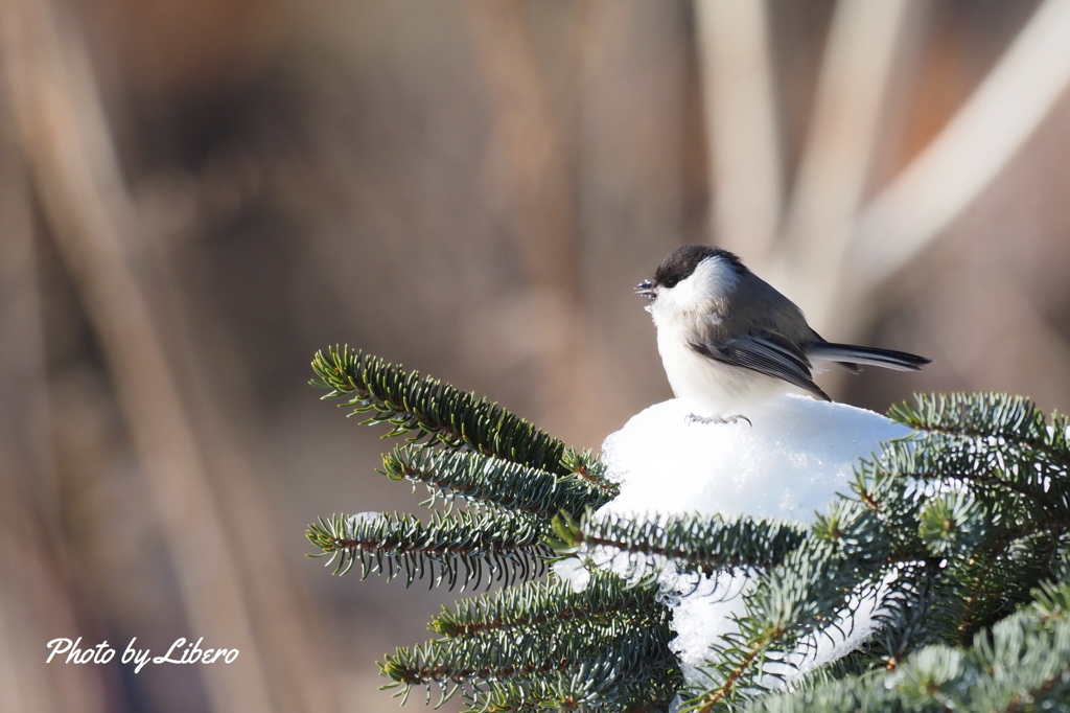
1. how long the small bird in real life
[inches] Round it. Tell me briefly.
The maximum extent of the small bird is roughly 4 inches.
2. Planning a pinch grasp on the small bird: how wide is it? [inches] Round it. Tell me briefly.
The width of the small bird is 2 inches.
